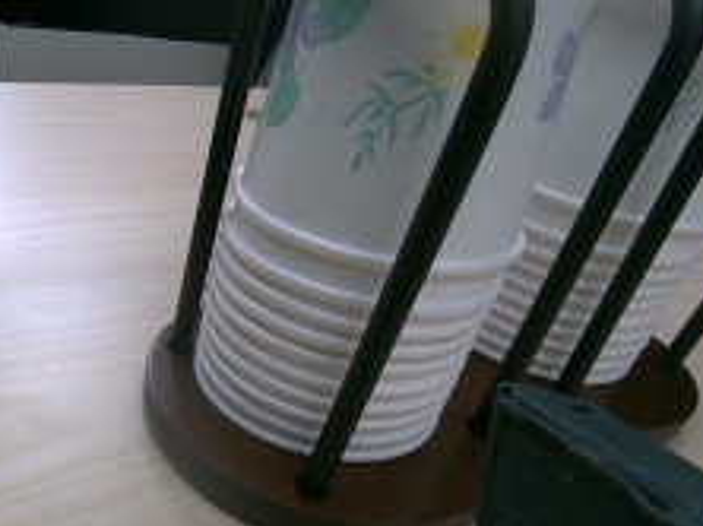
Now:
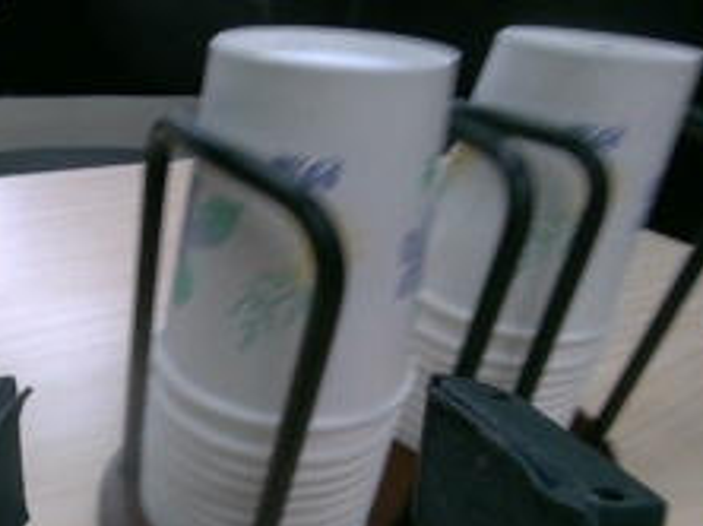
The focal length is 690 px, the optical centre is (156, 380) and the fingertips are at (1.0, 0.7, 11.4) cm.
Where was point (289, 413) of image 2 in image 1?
[406, 251]
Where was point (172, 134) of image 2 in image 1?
out of view
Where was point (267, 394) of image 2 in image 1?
[381, 226]
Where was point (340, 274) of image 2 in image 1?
[523, 46]
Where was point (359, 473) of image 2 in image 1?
[459, 339]
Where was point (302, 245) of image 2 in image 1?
[455, 26]
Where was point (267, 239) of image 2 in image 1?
[406, 23]
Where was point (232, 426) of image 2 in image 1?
[332, 267]
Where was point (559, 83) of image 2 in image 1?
out of view
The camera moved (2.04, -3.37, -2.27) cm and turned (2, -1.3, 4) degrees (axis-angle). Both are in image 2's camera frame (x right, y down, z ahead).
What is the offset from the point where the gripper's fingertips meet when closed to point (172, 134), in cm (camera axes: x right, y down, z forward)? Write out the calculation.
Same point in image 1: out of view, so can't triangulate
Estimated depth ≈ 14.7 cm
Right of the camera = (x - centre x) × depth / focal length = (172 - 156) × 14.7 / 690 = 0.3 cm
Down from the camera = (y - centre y) × depth / focal length = (134 - 380) × 14.7 / 690 = -5.2 cm
From the fingertips = (right, down, depth) - fingertips = (0.3, -5.2, 14.7) - (1.0, 0.7, 11.4) = (-0.7, -5.9, 3.3) cm
Between the fingers? no
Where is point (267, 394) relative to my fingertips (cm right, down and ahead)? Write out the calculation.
Same point in image 1: (381, 226)
Lens distortion: small
Without the rotation = (381, 226) rotated by (-2, 1.3, -4) degrees = (386, 234)
Shift in y = 234 - 394 = -160 px
Pixels from centre = 234 - 380 = -146 px
Depth = (focal length × move down - pixels from centre × move ahead) / shift = (690 × (-3.37) - (-146) × (-2.27)) / (-160) = (-2325.3 - 331.42) / (-160) = -2656.72 / (-160) = 16.6 cm
Right of the camera = (x - centre x) × depth / focal length = (267 - 156) × 16.6 / 690 = 2.7 cm
Down from the camera = (y - centre y) × depth / focal length = (394 - 380) × 16.6 / 690 = 0.3 cm
From the fingertips = (right, down, depth) - fingertips = (2.7, 0.3, 16.6) - (1.0, 0.7, 11.4) = (1.7, -0.4, 5.2) cm
Between the fingers? no
